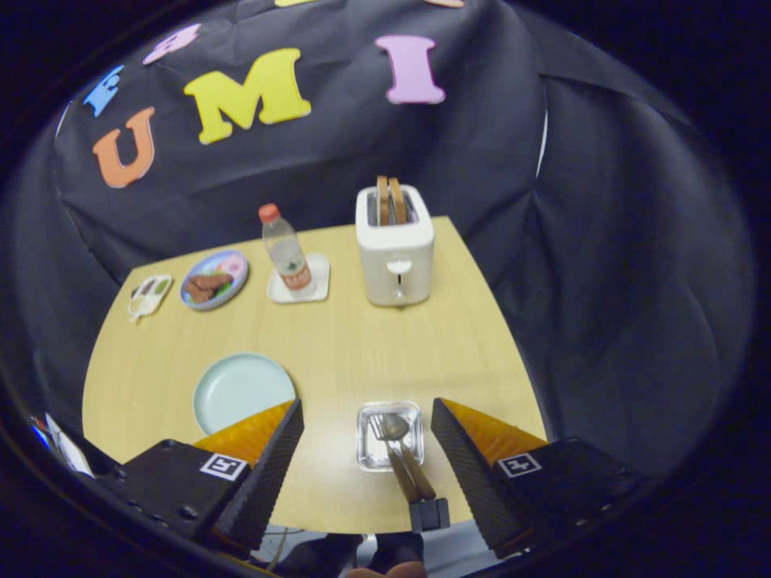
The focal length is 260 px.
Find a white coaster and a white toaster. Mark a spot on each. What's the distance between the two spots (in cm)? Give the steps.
White coaster: pixel (317, 259), depth ≈ 59.3 cm
White toaster: pixel (396, 246), depth ≈ 37.2 cm
Difference in the image plane ≈ 16.1 cm
Depth difference = 59.3 - 37.2 = 22.1 cm
Straight-line distance = √(difference in the image plane² + depth difference²) = √(16.1² + 22.1²) = 27.3 cm
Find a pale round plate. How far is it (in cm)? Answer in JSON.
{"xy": [246, 386], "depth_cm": 38.2}
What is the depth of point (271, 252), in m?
0.414
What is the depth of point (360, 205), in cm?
46.1
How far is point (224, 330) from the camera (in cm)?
47.5
